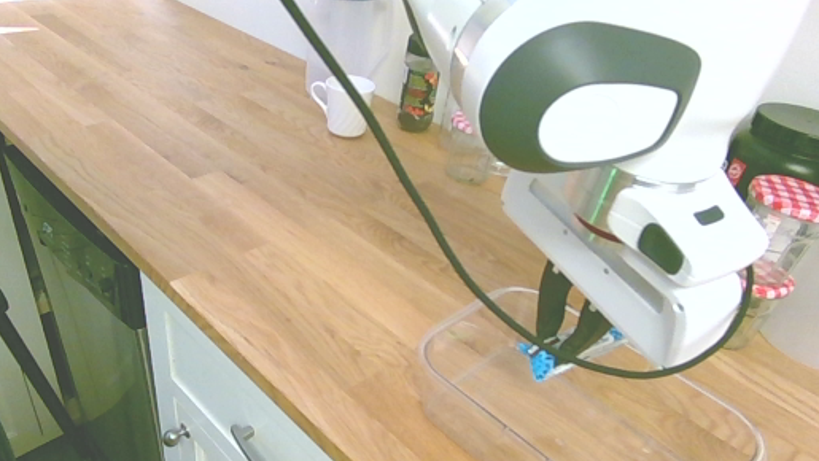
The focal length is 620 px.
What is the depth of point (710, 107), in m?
0.331
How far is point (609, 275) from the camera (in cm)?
44.1
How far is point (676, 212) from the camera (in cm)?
37.2
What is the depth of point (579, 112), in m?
0.303
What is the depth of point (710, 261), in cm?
35.8
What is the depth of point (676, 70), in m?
0.298
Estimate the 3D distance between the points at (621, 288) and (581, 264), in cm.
3.8
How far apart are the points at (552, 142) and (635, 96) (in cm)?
4.2
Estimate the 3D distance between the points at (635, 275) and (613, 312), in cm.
3.7
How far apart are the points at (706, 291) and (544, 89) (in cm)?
17.6
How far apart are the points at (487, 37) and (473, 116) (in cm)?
4.2
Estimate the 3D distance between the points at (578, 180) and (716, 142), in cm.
8.1
